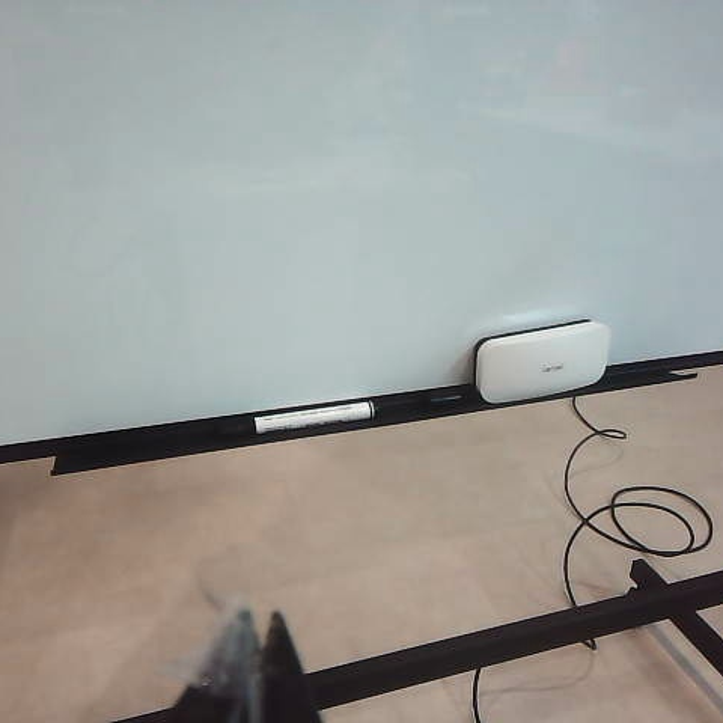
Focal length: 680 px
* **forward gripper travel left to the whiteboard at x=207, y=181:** 43.6 cm
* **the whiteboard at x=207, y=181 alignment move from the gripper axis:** Left 8.0 cm, down 4.6 cm
